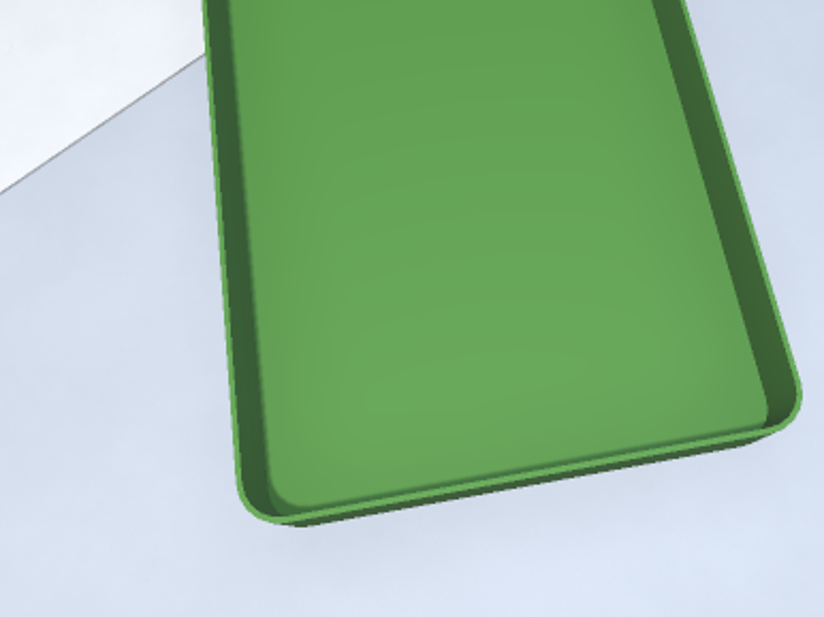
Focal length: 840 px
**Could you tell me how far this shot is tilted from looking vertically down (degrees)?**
17

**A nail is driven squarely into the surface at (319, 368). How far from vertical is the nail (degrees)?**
0

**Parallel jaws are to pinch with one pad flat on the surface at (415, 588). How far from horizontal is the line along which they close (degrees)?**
90

